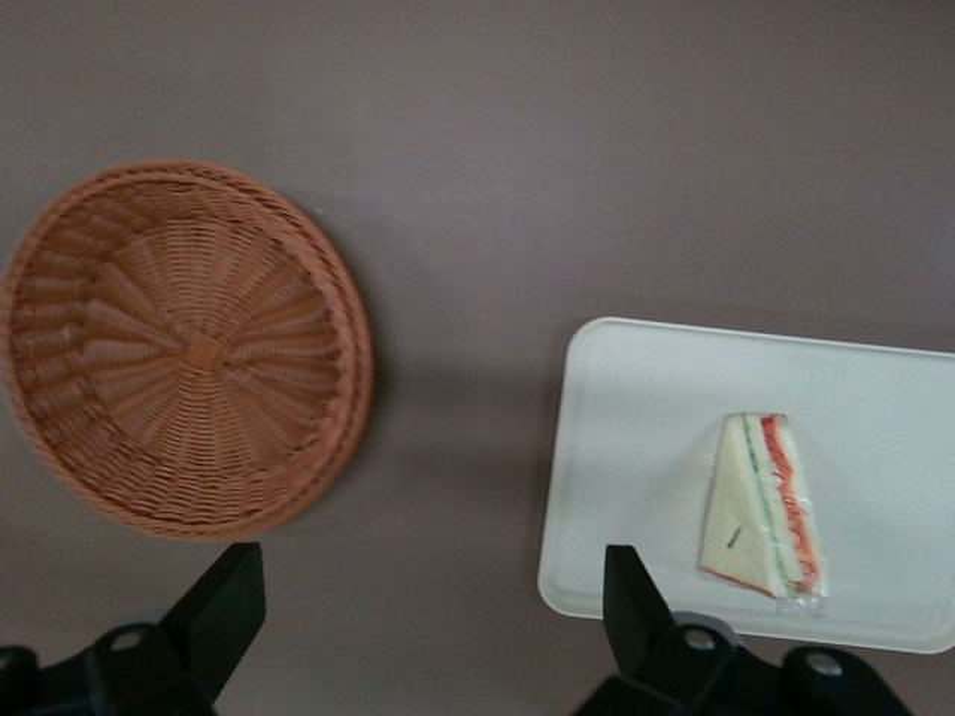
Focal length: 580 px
Which way should you move, and how far in each direction, so you point directly at the reddish-brown wicker basket at pixel <187, 346>, in centimeters? -> Left 22.9 centimetres; up 1.6 centimetres
Tool tip moves 60 centimetres along its heading. Still short of the reddish-brown wicker basket at pixel <187, 346> afterwards? -> No
How big is the sideways gap from the hand to the tray at pixel <627, 434>, and which way, in centimeters? -> Right 13.7 centimetres
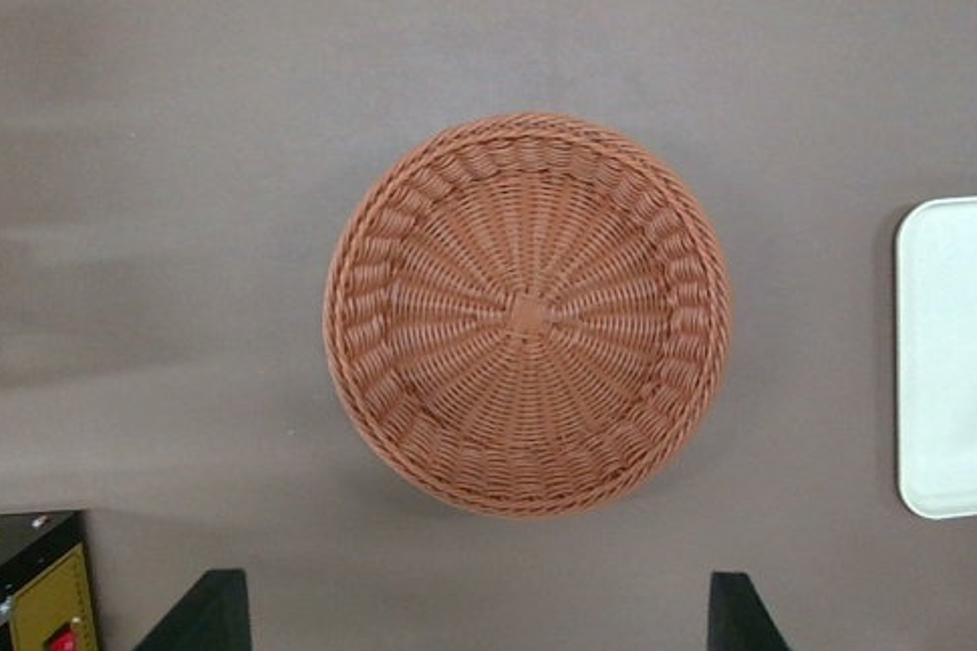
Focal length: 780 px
Tool tip moves 30 centimetres along its heading. Still short of the basket at pixel <528, 315> afterwards? -> Yes
How big is the sideways gap from the hand to the basket at pixel <528, 315>, and which way, in centimeters? -> Right 0.3 centimetres
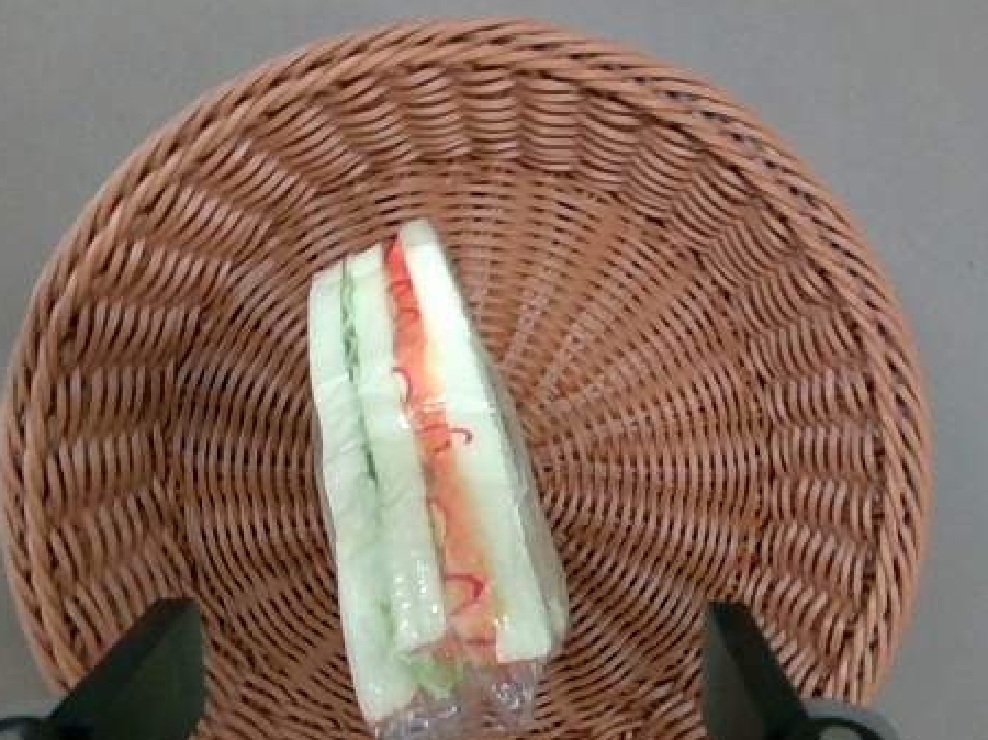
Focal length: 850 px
Tool tip moves 10 centimetres along its heading. Still short of the basket at pixel <736, 354> afterwards? -> Yes
How big is the sideways gap from the hand to the basket at pixel <736, 354>, and which way, in centimeters? -> Right 9.1 centimetres
